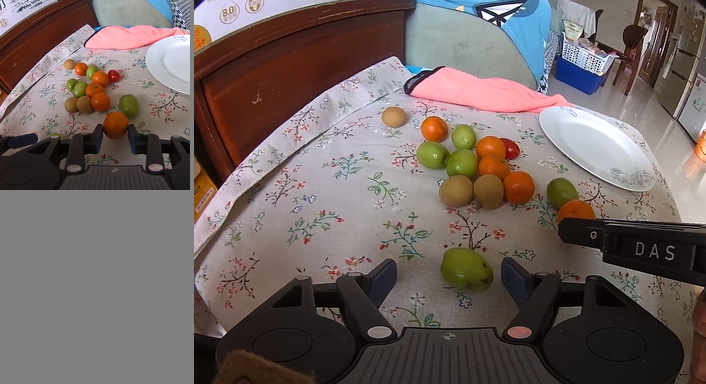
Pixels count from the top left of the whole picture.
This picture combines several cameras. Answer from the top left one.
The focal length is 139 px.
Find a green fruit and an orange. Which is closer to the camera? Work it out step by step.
Green fruit: pixel (129, 106), depth ≈ 18.8 cm
Orange: pixel (115, 125), depth ≈ 13.5 cm
Compare the depths: 13.5 < 18.8
Answer: orange
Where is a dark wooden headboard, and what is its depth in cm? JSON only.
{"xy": [41, 25], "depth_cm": 36.2}
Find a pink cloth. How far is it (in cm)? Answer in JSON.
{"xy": [131, 36], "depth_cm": 33.6}
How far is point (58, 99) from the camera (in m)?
0.276
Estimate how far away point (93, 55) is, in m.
0.360
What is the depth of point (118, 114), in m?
0.143
